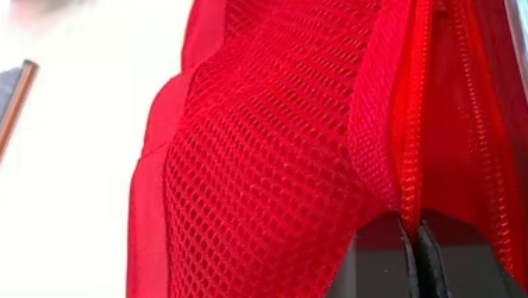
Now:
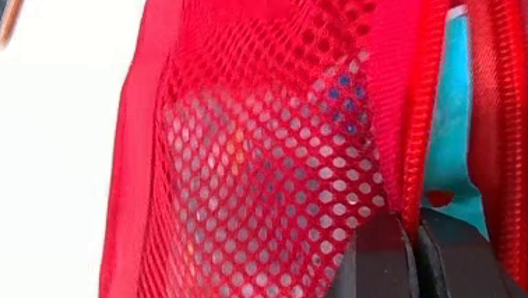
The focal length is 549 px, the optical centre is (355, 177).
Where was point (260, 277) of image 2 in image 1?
out of view
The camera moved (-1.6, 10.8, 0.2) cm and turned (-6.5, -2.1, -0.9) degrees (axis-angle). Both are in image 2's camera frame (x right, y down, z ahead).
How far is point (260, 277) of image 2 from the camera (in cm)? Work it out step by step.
Match in image 1: out of view, so can't triangulate
Depth by eye ≈ 12.1 cm
